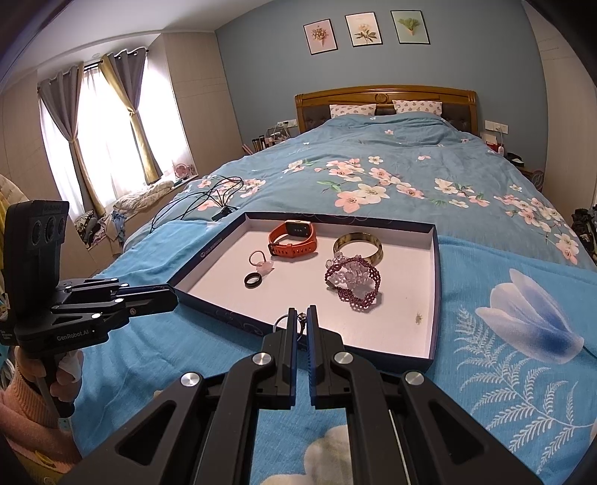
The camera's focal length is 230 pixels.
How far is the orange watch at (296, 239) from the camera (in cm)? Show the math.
Actual span ≈ 6.9 cm
Edge pixels: (268, 239), (316, 239)
Span in the image = 316 - 268 = 48 px
Depth = focal length * actual span / span in the image = 230 * 6.9 / 48 = 33.1 cm
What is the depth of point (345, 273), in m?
0.24
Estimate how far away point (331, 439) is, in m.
0.12
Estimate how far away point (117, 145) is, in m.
1.61
